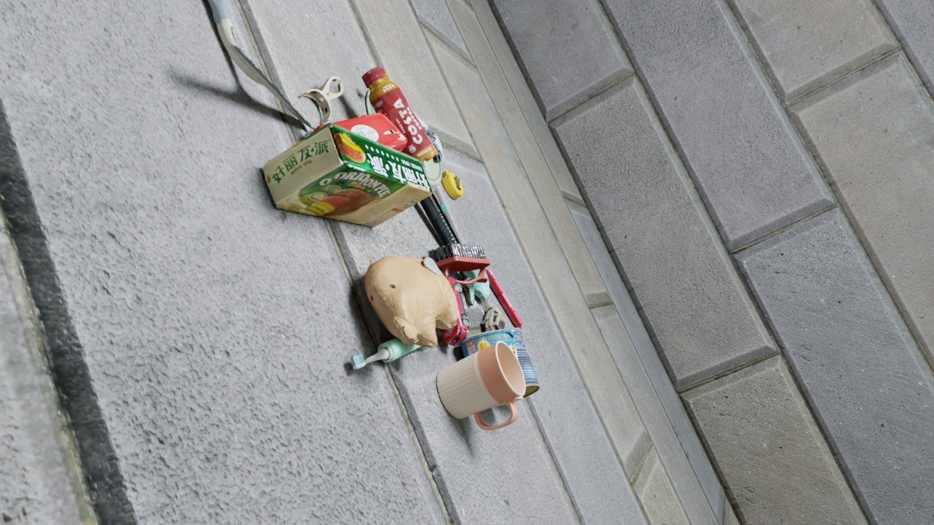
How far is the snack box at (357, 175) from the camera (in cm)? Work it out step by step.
Opposite edges: (267, 162), (431, 194)
Physical size across the line of sight ≈ 22.6 cm
Size in the image = √((431 - 267)² + (194 - 162)²) = 167 px
Focal length ≈ 670 px
Depth = focal length · physical size / size in the image = 670 · 22.6 / 167 = 90.7 cm
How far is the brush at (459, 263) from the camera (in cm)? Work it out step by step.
Opposite edges: (428, 254), (490, 263)
Physical size across the line of sight ≈ 11.0 cm
Size in the image = √((490 - 428)² + (263 - 254)²) = 63 px
Depth = focal length · physical size / size in the image = 670 · 11.0 / 63 = 117.0 cm
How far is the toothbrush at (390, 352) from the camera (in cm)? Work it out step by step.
Opposite edges: (353, 368), (414, 344)
Physical size across the line of sight ≈ 8.7 cm
Size in the image = √((414 - 353)² + (368 - 344)²) = 66 px
Depth = focal length · physical size / size in the image = 670 · 8.7 / 66 = 88.3 cm
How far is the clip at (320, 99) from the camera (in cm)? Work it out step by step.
Opposite edges: (300, 97), (335, 75)
Physical size across the line of sight ≈ 6.4 cm
Size in the image = √((335 - 300)² + (97 - 75)²) = 41 px
Depth = focal length · physical size / size in the image = 670 · 6.4 / 41 = 104.6 cm
